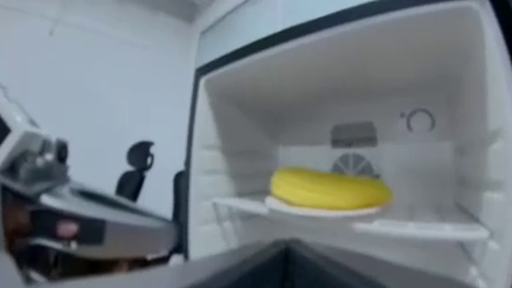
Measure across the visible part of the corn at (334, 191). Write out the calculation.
Actual size ≈ 14.2 cm
Edge pixels: (272, 183), (391, 199)
Apparent size = sqrt((391 - 272)^2 + (199 - 183)^2) = 120 px
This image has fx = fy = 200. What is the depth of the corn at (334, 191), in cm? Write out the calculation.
Depth = focal length * actual size / apparent size = 200 * 14.2 / 120 = 23.7 cm
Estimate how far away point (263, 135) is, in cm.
40.9
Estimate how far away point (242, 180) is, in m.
0.36
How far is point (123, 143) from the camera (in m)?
1.38
